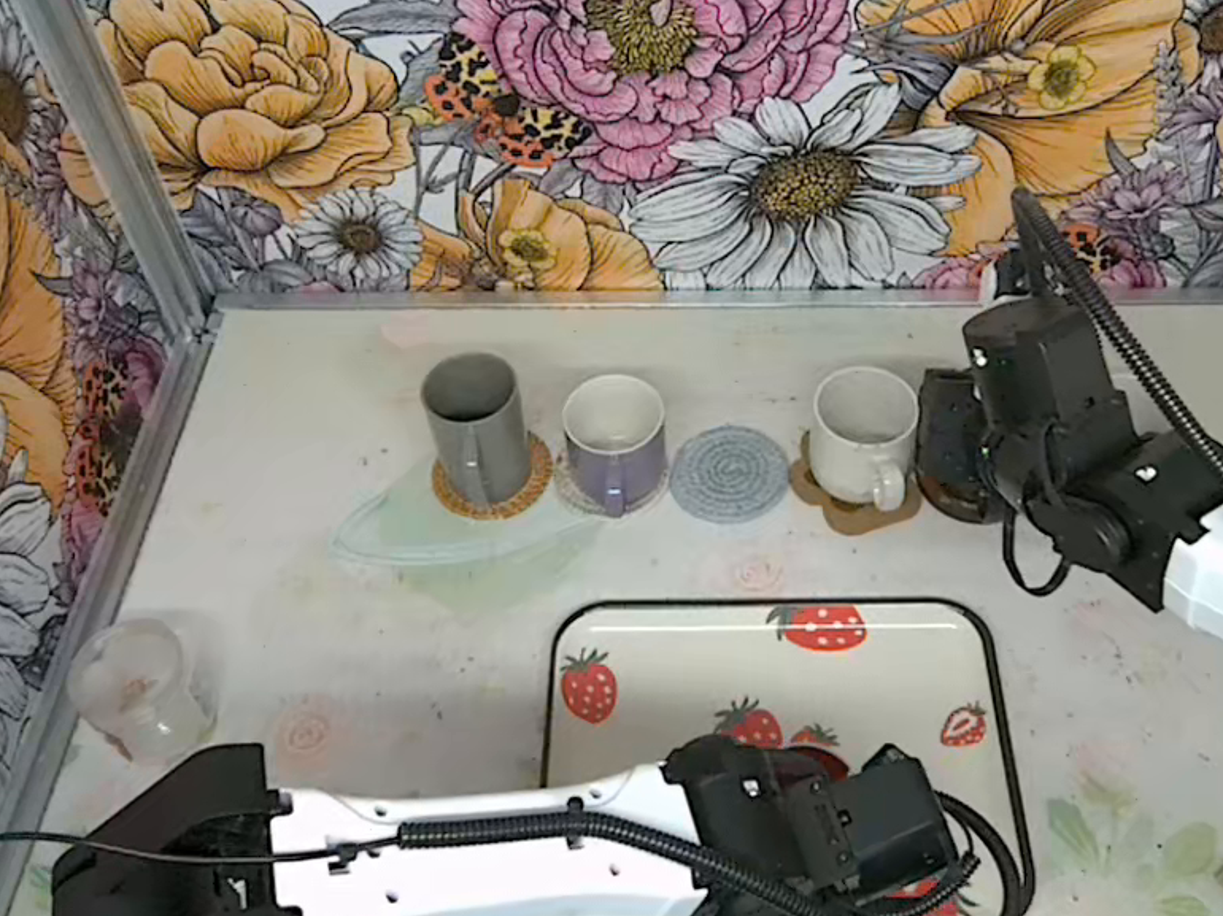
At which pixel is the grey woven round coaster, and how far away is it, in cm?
(729, 472), 110.2 cm
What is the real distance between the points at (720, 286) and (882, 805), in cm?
77.4
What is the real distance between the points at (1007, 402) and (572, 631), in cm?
47.3
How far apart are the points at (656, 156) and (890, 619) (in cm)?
48.7
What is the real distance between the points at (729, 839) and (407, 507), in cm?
62.9
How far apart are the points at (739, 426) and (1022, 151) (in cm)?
37.9
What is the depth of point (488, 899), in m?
0.47
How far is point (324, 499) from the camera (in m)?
1.09
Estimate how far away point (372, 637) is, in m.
1.00
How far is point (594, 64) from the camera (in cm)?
108.1
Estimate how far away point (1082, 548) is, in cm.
60.0
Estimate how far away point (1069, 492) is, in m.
0.61
